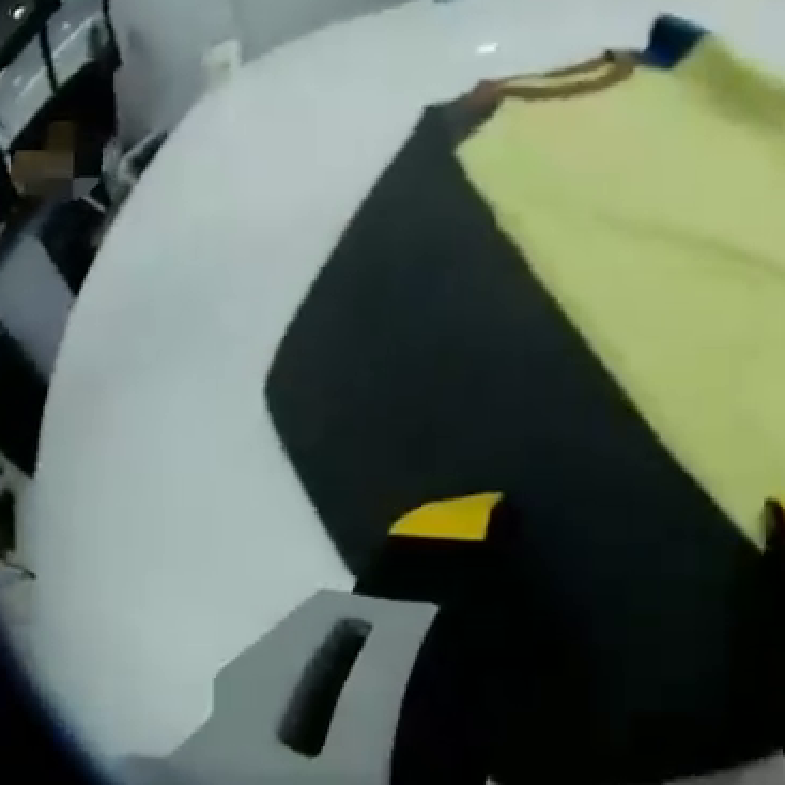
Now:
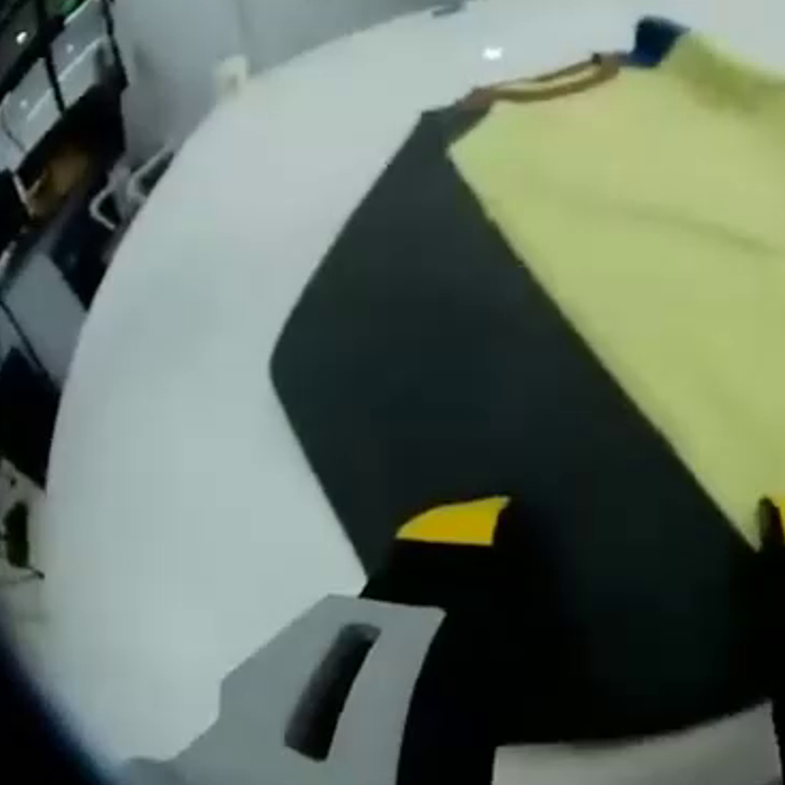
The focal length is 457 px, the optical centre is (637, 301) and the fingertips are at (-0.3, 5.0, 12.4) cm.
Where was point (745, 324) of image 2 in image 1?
[772, 353]
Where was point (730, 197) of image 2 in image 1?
[755, 215]
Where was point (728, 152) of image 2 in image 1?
[751, 166]
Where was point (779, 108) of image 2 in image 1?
out of view
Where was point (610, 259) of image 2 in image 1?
[632, 277]
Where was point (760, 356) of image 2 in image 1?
out of view
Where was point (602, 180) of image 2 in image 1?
[621, 190]
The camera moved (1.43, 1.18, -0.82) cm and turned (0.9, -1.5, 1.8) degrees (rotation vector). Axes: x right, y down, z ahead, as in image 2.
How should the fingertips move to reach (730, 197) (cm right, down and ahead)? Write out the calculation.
In image 1: (755, 215)
Lens distortion: small
Without the rotation = (755, 215) rotated by (-0.9, 1.5, -1.8) degrees = (765, 218)
Shift in x = 765 − 730 = 35 px
Pixels from centre = 765 − 637 = 128 px
Depth = (focal length × move right − pixels from centre × move ahead) ÷ shift = (457 × 1.43 − 128 × (-0.82)) ÷ 35 = (653.51 − (-104.96)) ÷ 35 = 758.47 ÷ 35 = 21.7 cm
Right of the camera ≈ 4.5 cm
Down from the camera ≈ -5.1 cm
Offset = (right, down, depth) − fingertips = (4.5, -5.1, 21.7) − (-0.3, 5.0, 12.4) = (4.8, -10.1, 9.3) cm
Between the fingers? no
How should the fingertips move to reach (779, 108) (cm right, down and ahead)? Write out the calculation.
In image 1: out of view, so can't triangulate
Depth by eye ≈ 26.4 cm
Right of the camera ≈ 9.1 cm
Down from the camera ≈ -12.4 cm
Offset = (right, down, depth) − fingertips = (9.1, -12.4, 26.4) − (-0.3, 5.0, 12.4) = (9.4, -17.4, 14.0) cm
Between the fingers? no
